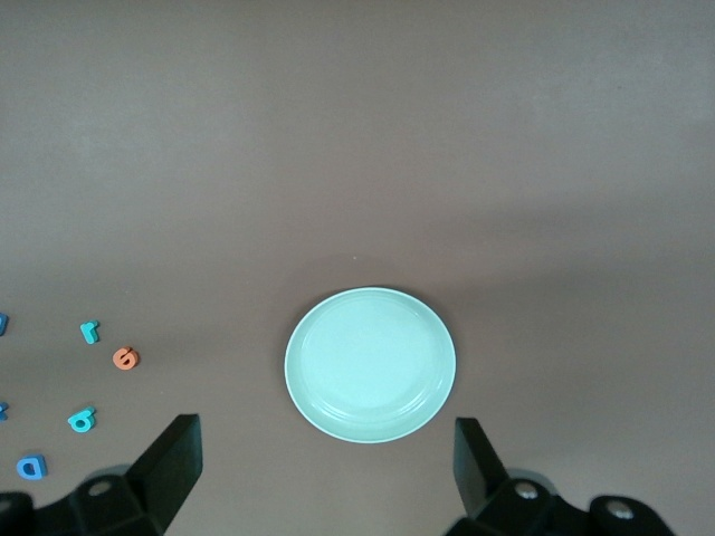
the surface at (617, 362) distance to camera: 53.1 cm.
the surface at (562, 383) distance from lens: 53.6 cm.
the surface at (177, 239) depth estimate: 48.1 cm.
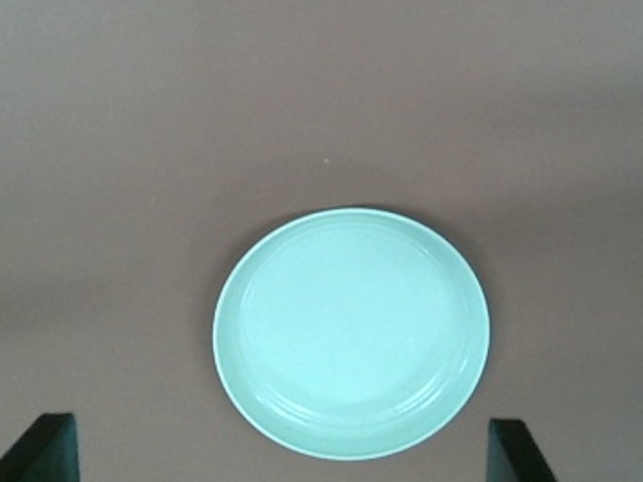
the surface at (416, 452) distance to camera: 56.6 cm.
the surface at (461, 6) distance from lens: 45.4 cm.
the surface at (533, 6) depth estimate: 45.4 cm.
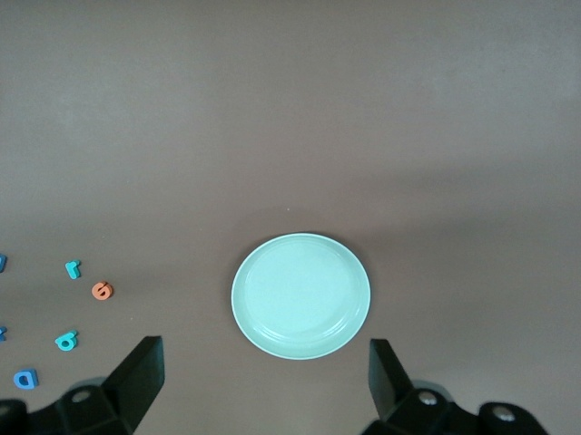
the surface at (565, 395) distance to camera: 57.7 cm.
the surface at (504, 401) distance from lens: 57.7 cm.
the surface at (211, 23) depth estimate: 43.1 cm.
